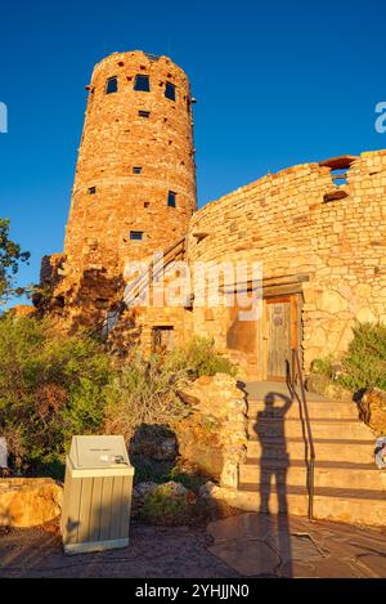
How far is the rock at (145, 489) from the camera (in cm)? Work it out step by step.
Edges: (133, 494), (157, 484)
Physical span: about 33.7 cm
Apparent span = sqrt((157 - 133)^2 + (494 - 484)^2) = 26 px
Focal length: about 410 px
Depth = focal length * physical span / apparent span = 410 * 33.7 / 26 = 531.4 cm
